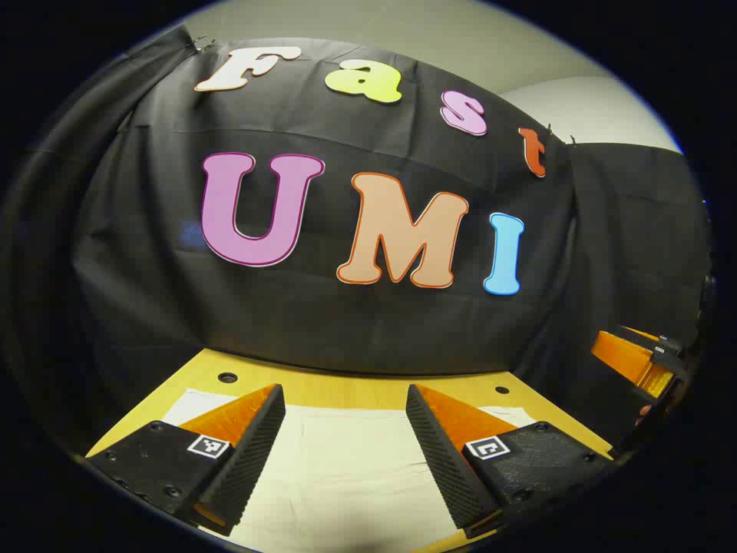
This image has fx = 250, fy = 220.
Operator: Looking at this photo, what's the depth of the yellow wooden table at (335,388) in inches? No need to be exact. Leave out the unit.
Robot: 22
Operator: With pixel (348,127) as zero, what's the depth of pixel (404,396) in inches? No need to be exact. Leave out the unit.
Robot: 4
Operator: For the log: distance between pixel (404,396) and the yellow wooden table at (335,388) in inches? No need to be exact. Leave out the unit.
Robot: 7
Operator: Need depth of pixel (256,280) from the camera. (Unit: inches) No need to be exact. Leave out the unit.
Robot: 21
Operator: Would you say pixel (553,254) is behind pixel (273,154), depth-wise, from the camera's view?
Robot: Yes.
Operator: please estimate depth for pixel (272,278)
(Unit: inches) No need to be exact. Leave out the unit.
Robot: 22
